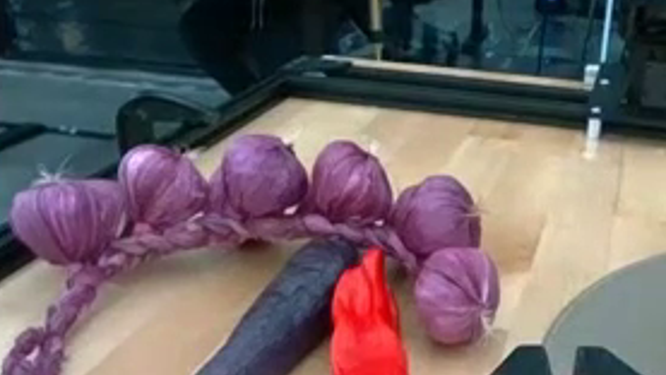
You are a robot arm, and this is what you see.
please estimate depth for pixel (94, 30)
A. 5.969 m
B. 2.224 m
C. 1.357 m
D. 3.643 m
D. 3.643 m
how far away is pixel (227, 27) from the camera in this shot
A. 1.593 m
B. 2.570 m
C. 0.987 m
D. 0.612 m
B. 2.570 m
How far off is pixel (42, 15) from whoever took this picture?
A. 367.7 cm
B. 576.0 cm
A. 367.7 cm
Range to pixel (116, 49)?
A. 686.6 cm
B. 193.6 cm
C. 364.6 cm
C. 364.6 cm
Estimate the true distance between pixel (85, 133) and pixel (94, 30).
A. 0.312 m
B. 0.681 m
B. 0.681 m
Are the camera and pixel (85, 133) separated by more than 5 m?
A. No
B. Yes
A. No
